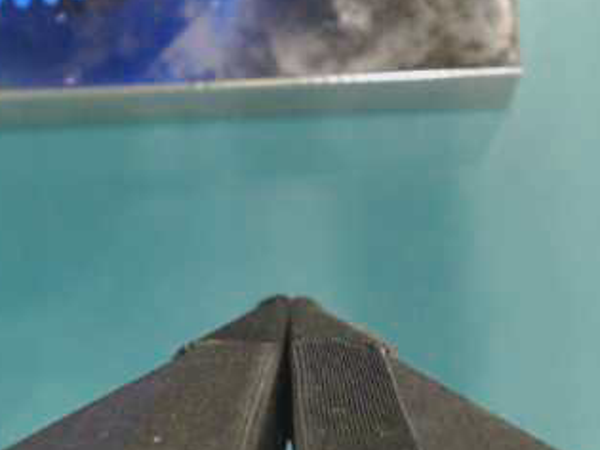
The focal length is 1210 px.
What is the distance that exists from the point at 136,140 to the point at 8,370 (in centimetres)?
6.9

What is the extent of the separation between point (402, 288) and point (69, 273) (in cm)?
8.6

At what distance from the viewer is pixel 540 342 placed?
0.30 m

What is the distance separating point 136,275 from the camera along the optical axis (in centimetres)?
31.4

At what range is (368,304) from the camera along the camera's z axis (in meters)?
0.31

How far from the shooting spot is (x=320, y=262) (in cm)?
31.2

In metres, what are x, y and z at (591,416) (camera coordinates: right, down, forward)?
(0.072, 0.047, 0.298)

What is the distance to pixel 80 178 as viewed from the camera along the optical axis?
321 mm

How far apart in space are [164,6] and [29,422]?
11.0cm

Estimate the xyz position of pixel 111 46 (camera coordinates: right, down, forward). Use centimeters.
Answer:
(-4.7, -4.4, 30.5)

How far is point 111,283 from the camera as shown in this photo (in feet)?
1.03

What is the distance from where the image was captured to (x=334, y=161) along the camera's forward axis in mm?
318

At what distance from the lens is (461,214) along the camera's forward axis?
31.3cm

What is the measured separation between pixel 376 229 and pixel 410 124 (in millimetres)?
30

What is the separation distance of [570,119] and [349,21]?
64 mm

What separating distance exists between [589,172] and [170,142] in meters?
0.11

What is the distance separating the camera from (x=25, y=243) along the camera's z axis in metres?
0.32

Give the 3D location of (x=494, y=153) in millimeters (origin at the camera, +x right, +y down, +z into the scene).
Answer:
(51, -19, 316)
